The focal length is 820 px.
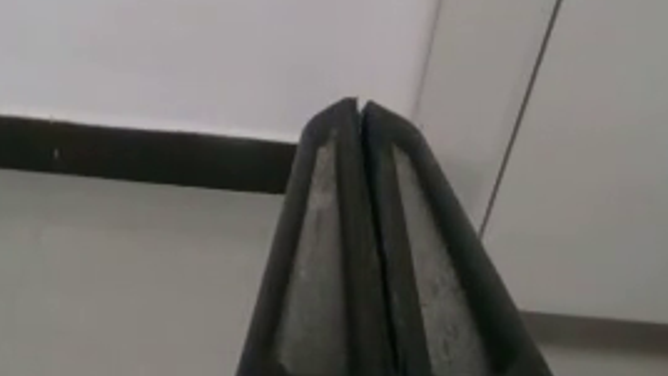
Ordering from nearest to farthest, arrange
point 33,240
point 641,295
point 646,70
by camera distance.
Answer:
point 646,70 < point 641,295 < point 33,240

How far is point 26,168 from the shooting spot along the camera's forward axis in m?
0.634

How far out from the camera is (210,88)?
23.94 inches

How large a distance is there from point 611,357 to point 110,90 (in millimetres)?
413

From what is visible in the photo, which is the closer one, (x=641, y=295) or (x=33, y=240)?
(x=641, y=295)

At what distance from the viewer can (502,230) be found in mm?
449

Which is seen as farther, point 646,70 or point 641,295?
point 641,295

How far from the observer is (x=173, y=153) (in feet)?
2.082

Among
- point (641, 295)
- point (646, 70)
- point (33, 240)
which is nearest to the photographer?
point (646, 70)

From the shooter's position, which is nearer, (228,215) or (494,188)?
(494,188)

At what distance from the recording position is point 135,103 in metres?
0.614

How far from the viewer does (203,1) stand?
1.850 feet

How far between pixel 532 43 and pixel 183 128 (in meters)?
0.330

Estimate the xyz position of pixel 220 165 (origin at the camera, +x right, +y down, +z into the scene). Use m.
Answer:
(-0.091, -0.019, 0.644)

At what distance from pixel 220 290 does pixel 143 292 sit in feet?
0.182

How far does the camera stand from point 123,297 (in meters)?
0.577

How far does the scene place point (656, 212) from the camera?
1.463ft

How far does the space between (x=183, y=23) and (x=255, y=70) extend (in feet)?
0.210

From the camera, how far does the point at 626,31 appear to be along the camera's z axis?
1.208 feet

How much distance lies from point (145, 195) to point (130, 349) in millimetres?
142

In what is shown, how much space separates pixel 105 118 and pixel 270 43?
14.3 centimetres

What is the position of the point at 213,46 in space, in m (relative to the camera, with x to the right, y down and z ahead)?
(-0.089, -0.104, 0.587)

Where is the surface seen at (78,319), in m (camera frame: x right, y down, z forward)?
(-0.177, 0.091, 0.558)
